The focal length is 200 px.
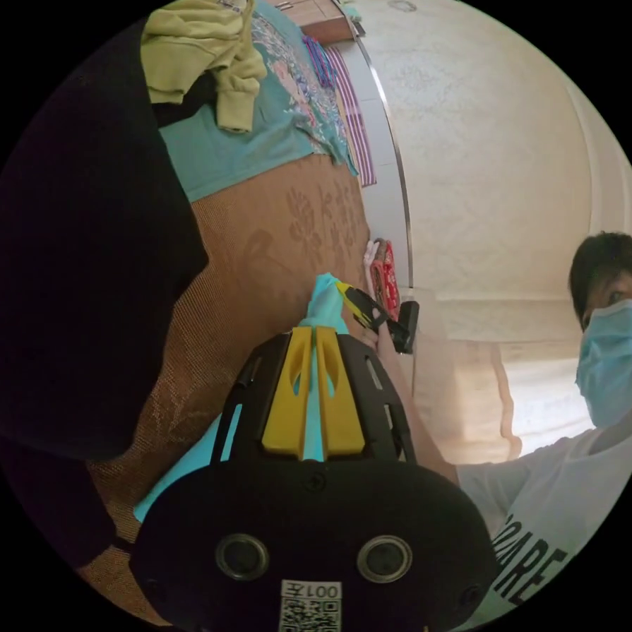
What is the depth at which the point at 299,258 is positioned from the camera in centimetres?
39.8

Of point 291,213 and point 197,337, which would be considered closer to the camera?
point 197,337

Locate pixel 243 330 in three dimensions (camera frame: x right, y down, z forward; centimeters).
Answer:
(-9.0, 1.7, 23.6)

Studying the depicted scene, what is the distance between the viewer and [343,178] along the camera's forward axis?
0.817m

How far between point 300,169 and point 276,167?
0.122m

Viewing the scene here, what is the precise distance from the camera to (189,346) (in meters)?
0.159

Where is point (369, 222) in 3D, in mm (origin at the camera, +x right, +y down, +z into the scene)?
(397, -708, 1374)

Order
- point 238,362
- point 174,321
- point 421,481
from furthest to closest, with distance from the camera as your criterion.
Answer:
point 238,362 → point 174,321 → point 421,481

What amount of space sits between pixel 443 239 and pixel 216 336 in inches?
64.57

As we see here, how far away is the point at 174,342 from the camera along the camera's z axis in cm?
14.2

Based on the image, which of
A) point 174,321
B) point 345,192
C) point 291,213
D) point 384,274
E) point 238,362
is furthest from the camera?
point 384,274

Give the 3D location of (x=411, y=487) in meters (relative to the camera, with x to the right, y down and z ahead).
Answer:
(0.028, 0.049, 0.040)

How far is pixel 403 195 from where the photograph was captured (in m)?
1.190

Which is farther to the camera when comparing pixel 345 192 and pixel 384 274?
pixel 384 274

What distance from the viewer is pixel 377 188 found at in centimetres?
122.3

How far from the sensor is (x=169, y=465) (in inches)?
4.70

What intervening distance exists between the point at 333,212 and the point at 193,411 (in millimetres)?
682

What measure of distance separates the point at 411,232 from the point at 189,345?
159.2 centimetres

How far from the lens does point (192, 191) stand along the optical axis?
157 millimetres

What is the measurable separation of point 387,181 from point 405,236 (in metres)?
0.426

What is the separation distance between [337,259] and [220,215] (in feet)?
1.638

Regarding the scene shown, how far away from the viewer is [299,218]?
1.304ft

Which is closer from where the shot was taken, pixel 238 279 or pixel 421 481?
pixel 421 481
